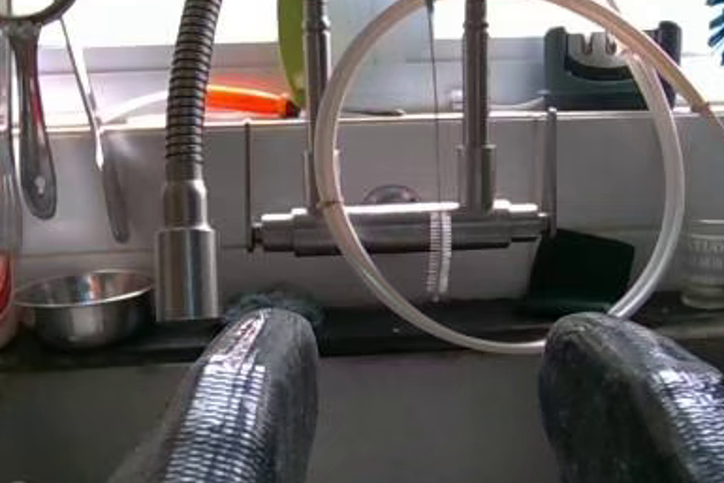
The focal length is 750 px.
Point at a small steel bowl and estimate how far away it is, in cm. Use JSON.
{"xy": [94, 309], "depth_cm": 45.7}
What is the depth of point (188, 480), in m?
0.062
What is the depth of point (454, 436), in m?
0.488
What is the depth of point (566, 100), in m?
0.547
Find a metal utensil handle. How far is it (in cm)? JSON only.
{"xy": [40, 186], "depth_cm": 48.2}
